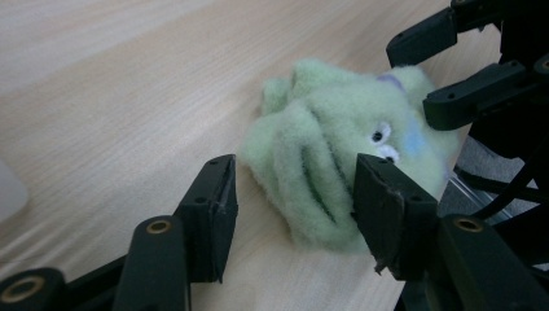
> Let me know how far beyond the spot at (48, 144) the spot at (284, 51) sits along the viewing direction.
0.070 metres
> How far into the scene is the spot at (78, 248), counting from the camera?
0.102 metres
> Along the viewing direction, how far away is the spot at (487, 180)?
1.050 metres
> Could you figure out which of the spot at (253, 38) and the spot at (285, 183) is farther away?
the spot at (253, 38)
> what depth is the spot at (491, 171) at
1.150 metres
